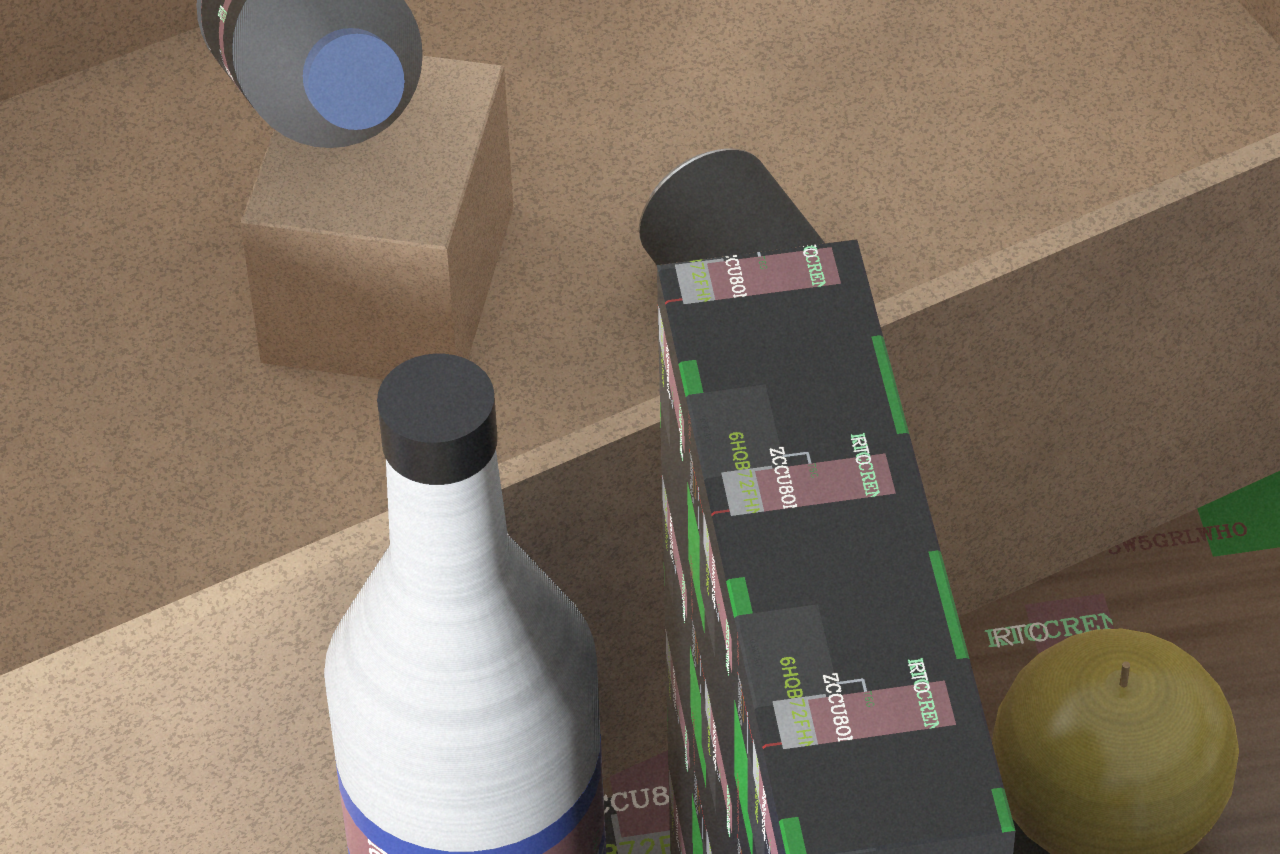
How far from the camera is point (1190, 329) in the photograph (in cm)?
124.1

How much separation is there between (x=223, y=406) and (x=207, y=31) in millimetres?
138

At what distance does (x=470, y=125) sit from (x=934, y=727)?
19.26 inches

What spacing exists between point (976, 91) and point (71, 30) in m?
0.348

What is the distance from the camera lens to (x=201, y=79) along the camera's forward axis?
146.5cm

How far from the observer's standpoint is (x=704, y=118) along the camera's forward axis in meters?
1.446

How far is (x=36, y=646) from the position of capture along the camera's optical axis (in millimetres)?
1290

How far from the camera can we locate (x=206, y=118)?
1.451m

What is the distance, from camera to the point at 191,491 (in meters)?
1.333

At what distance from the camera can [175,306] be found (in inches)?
54.70

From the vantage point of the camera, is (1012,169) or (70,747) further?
(1012,169)

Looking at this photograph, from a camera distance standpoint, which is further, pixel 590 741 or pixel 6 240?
pixel 6 240

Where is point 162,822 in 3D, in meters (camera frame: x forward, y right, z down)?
(1.147, -0.145, 0.120)

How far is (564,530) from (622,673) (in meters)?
0.087

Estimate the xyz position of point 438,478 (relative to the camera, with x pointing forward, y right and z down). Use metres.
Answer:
(0.968, -0.052, 0.013)

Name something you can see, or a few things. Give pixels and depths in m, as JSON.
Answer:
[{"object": "bottle", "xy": [460, 653], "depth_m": 1.013}]

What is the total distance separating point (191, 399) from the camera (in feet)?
4.463

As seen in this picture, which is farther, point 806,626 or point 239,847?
point 239,847
